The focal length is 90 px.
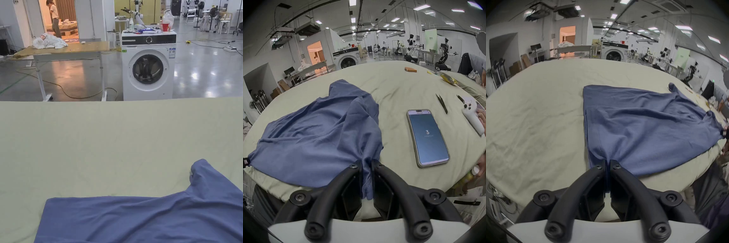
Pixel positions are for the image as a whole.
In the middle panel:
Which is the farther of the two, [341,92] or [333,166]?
[341,92]

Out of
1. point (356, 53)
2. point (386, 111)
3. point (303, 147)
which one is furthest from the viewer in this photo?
point (356, 53)

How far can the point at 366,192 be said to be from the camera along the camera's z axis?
0.317 ft

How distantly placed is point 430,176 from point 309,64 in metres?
2.729

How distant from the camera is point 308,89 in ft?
1.981

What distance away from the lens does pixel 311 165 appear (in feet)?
0.377

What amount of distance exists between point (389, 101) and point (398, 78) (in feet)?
0.775

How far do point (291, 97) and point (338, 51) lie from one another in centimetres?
160.8

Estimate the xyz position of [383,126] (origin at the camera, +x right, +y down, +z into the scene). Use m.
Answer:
(0.045, 0.013, 0.212)

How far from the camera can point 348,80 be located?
51.1cm

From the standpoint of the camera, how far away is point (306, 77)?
5.091 metres

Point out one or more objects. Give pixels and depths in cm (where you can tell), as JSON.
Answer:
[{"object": "white handheld controller", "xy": [472, 117]}, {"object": "lit screen", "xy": [427, 138], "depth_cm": 15.8}]

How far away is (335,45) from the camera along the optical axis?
16.087ft

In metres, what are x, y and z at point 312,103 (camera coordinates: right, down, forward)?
(-0.203, -0.069, 0.309)

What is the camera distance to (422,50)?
2984mm

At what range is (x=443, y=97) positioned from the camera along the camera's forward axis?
255 millimetres

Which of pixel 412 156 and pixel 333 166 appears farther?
pixel 412 156

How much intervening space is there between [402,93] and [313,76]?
6.385 meters
